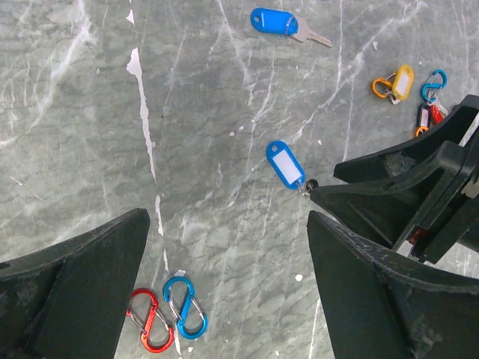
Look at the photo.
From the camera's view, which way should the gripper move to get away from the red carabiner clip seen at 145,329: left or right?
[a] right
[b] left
[a]
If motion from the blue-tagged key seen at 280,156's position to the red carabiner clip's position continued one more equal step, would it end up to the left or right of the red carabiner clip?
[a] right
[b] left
[b]
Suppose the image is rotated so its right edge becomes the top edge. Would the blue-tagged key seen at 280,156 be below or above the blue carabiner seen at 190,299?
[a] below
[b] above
[b]
